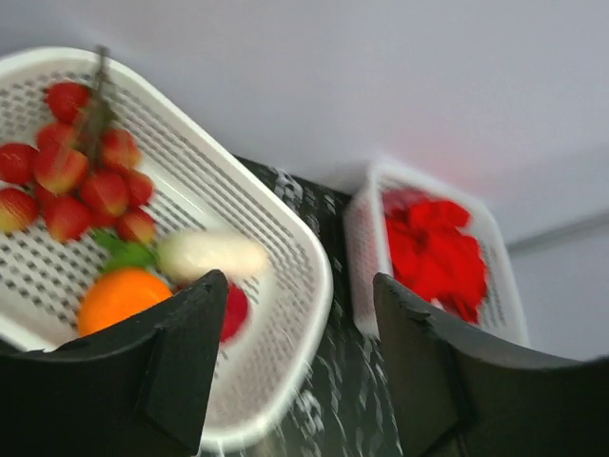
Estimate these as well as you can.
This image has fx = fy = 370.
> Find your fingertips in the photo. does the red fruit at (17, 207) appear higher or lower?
higher
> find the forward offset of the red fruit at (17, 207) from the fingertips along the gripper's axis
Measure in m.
0.129
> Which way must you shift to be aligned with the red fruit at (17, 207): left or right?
left
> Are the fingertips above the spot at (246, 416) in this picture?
yes
